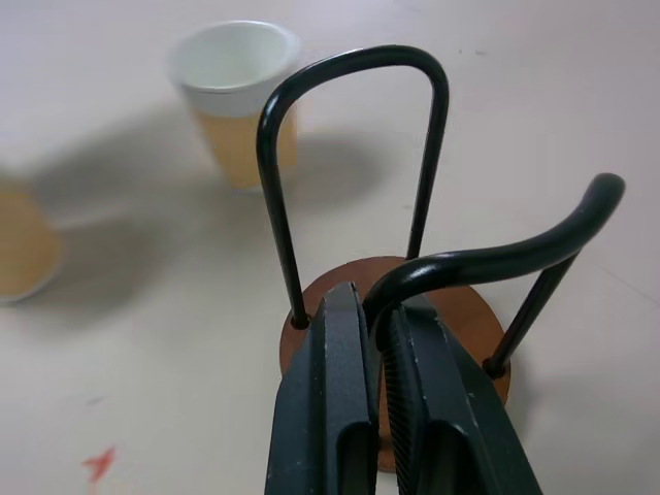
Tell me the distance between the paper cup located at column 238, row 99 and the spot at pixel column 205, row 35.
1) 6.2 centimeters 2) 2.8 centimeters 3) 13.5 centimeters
1) 6.2 centimeters
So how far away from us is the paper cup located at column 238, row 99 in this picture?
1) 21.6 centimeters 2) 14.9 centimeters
1) 21.6 centimeters
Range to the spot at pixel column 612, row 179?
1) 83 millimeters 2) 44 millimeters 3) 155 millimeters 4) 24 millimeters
1) 83 millimeters
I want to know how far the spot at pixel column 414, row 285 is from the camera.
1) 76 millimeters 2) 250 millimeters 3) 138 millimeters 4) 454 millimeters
1) 76 millimeters
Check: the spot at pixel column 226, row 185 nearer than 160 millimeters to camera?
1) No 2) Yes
1) No
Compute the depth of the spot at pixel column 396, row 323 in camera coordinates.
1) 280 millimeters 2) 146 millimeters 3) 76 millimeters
3) 76 millimeters
